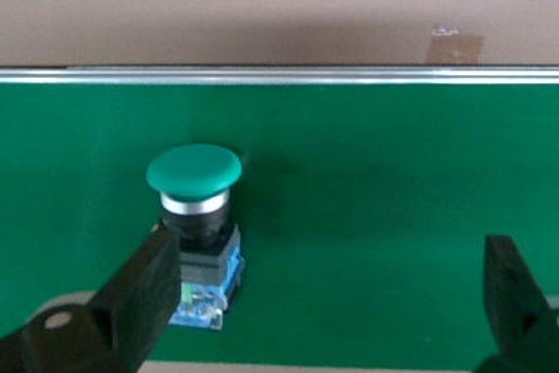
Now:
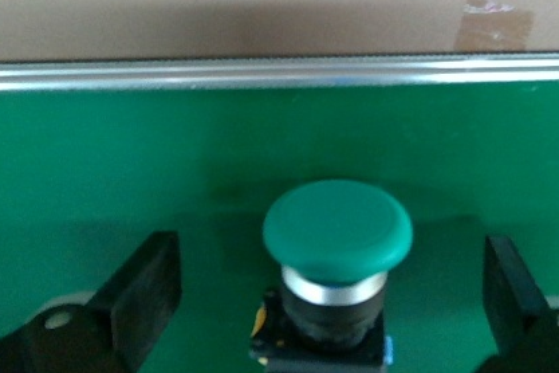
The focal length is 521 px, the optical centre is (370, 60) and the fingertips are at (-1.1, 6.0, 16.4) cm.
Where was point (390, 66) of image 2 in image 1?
[378, 73]
